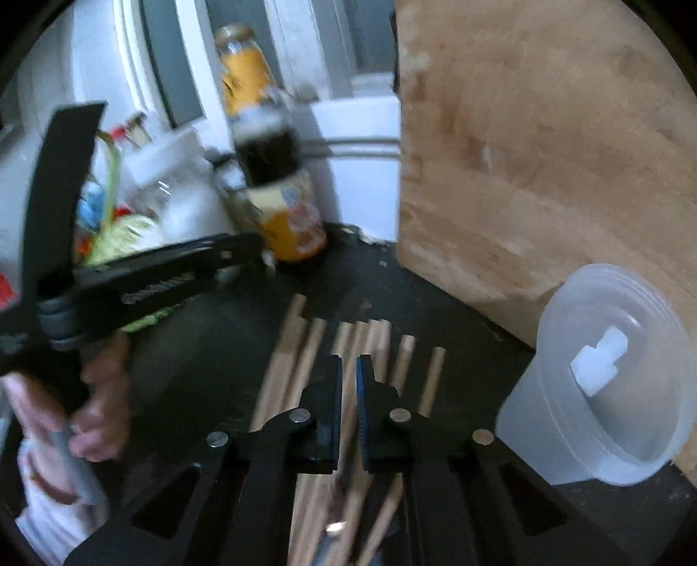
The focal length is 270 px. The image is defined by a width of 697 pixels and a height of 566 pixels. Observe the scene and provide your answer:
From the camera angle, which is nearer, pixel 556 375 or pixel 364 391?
pixel 556 375

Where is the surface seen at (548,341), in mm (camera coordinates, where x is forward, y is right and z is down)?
(73, 70, 17)

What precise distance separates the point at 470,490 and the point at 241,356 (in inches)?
7.94

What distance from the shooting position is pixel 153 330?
0.835 feet

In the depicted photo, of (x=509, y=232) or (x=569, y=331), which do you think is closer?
(x=569, y=331)

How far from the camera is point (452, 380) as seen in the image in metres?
0.17

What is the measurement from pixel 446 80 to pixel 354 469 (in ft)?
0.81

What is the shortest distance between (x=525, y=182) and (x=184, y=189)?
0.27m

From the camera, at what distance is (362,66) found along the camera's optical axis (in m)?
0.23

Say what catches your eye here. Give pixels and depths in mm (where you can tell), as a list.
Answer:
- frosted plastic cup (610, 392)
- big wooden cutting board (544, 153): 100 mm

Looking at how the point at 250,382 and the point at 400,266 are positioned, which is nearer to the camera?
the point at 250,382

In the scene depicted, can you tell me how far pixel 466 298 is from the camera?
199 millimetres

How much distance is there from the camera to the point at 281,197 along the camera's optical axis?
0.695 ft

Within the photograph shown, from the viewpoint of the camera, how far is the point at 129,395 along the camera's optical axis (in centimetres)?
19.4

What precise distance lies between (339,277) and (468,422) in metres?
0.17

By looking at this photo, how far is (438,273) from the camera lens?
0.21 meters

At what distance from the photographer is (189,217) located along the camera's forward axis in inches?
8.61

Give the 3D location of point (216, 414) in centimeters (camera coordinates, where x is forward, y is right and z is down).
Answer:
(17.4, -10.2, 9.4)
